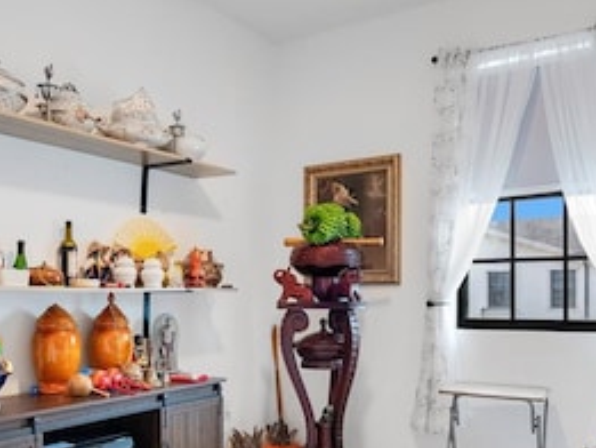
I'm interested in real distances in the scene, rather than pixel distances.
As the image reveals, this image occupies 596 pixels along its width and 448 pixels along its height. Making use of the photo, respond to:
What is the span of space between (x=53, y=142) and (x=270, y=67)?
1980 millimetres

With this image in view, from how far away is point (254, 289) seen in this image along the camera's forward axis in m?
4.19

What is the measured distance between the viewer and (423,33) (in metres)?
3.90

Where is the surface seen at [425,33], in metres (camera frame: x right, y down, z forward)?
(0.78, -1.14, 3.89)

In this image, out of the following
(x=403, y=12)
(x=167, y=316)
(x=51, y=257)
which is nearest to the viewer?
(x=51, y=257)

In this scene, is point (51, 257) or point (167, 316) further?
point (167, 316)

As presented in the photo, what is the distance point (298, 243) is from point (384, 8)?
1637 millimetres

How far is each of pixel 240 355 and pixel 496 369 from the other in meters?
1.62

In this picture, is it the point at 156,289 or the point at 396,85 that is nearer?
the point at 156,289

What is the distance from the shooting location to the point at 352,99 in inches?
162

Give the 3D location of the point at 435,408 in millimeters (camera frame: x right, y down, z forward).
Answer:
(786, 1066, 3374)

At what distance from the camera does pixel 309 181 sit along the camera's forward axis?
419cm

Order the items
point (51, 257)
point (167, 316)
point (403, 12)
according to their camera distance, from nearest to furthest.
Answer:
point (51, 257) < point (167, 316) < point (403, 12)

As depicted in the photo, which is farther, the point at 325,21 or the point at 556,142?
the point at 325,21

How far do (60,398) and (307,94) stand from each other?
8.72 feet

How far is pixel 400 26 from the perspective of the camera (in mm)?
3997

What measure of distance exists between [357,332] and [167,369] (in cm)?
108

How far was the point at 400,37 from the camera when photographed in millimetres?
3986

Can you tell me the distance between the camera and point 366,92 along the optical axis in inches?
160

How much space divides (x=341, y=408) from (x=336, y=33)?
2482 millimetres

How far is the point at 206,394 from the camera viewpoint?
3.01 metres

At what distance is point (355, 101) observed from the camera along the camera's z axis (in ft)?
13.5

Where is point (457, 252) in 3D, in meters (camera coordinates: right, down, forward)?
(0.91, 0.18, 3.48)
